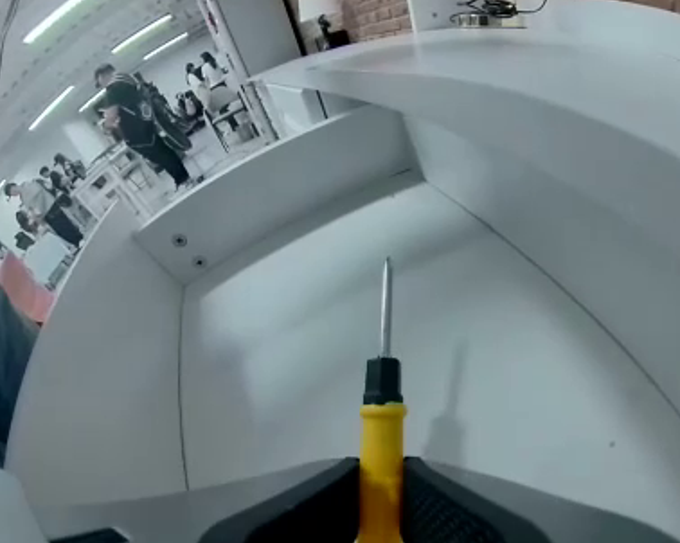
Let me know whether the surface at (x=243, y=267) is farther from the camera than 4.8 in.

Yes

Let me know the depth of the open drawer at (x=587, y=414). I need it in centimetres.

Approximately 9.4 cm

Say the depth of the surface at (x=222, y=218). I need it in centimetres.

Approximately 28.1 cm

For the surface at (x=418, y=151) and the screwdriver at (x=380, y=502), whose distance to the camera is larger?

The surface at (x=418, y=151)

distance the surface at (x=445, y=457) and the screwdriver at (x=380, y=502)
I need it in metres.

Approximately 0.048 m

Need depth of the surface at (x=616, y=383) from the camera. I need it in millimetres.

Approximately 96 mm

